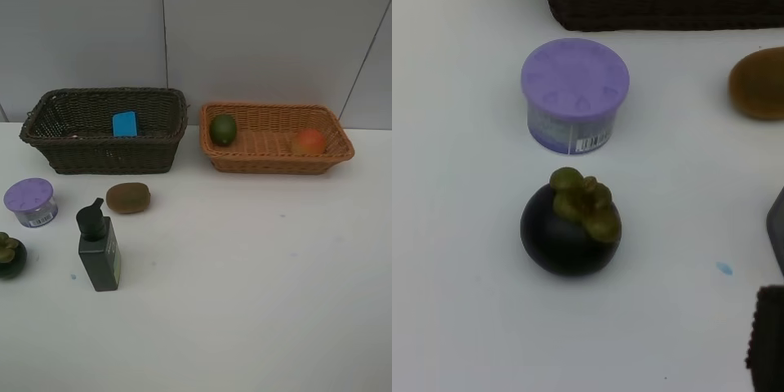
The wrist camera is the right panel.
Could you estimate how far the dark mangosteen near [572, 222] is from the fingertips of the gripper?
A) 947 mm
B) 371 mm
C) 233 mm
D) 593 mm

C)

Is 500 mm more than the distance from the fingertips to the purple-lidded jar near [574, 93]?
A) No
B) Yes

B)

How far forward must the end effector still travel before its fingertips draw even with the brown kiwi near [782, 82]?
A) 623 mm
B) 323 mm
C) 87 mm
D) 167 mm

B)

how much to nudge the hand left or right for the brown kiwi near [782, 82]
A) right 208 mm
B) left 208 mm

A)

